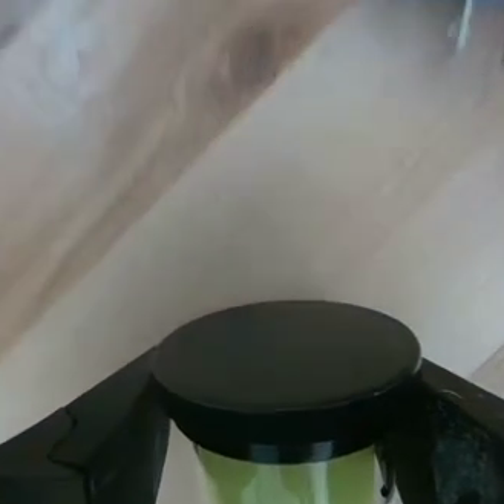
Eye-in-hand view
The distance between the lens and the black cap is 8.5 cm.
